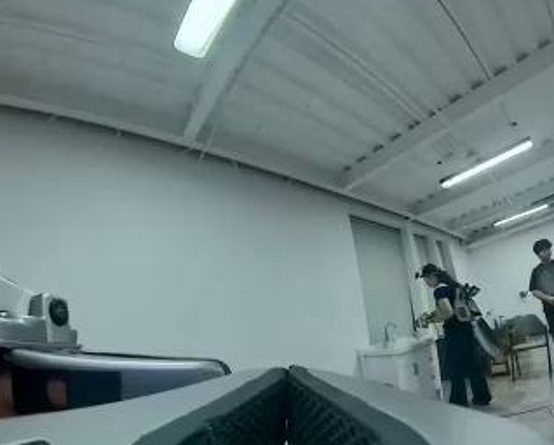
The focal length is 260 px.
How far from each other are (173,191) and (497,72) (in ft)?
10.50

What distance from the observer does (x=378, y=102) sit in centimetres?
230.6

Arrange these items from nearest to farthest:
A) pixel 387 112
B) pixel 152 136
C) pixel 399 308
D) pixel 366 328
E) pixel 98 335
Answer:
pixel 98 335
pixel 152 136
pixel 387 112
pixel 366 328
pixel 399 308

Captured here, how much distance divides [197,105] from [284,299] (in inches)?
74.20

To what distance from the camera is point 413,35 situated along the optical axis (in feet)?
5.45

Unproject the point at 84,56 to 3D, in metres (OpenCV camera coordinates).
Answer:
(-1.403, -1.218, 1.525)

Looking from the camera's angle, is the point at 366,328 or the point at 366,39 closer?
the point at 366,39

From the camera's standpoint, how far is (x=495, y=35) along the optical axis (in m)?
1.53

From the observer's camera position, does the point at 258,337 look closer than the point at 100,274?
No

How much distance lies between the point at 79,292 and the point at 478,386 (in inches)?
150.56

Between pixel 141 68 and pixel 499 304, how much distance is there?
7666 millimetres

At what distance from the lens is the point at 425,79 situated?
2.04 metres

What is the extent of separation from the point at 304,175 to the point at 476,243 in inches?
201.62

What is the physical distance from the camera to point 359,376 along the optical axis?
260.7 cm

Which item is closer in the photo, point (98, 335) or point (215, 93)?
point (98, 335)

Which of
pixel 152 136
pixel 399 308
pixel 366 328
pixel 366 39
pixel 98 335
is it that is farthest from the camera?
pixel 399 308

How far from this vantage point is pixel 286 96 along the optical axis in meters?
2.23

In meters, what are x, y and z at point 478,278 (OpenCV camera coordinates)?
(4.992, 1.335, 5.434)

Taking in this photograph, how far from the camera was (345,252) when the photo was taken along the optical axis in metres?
3.30

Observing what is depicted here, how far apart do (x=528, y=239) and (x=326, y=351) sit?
19.244 ft

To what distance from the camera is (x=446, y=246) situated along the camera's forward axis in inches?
212.26

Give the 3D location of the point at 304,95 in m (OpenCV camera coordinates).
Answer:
(0.232, -1.136, 2.222)

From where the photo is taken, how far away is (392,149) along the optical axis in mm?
2789
